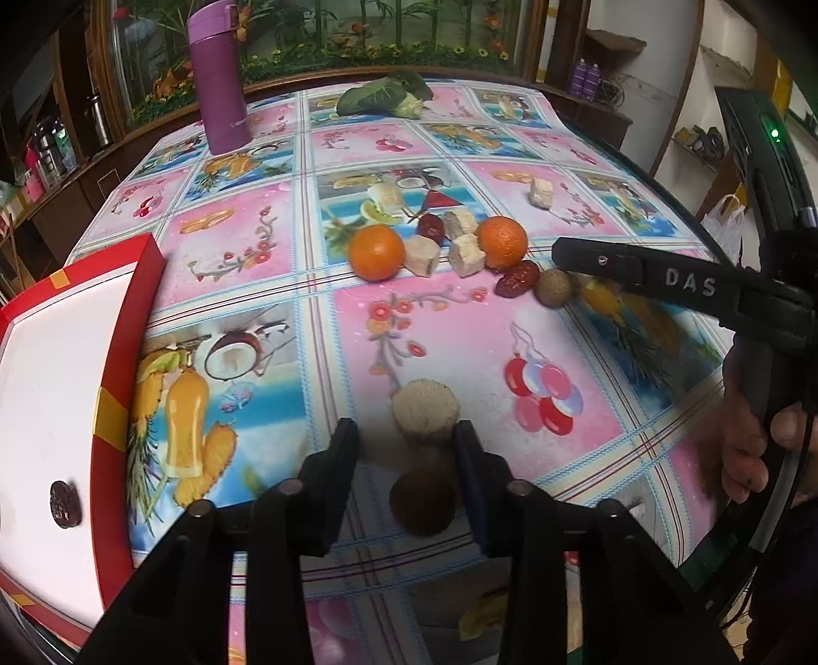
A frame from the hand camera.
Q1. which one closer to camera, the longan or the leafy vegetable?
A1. Looking at the longan and the leafy vegetable, the camera sits closer to the longan.

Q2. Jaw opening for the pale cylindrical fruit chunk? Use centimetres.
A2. The real width of the pale cylindrical fruit chunk is roughly 3 centimeters.

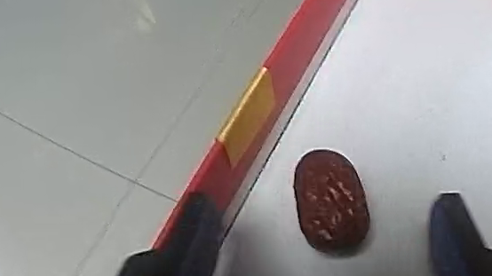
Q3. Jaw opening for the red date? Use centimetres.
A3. The real width of the red date is roughly 2 centimeters.

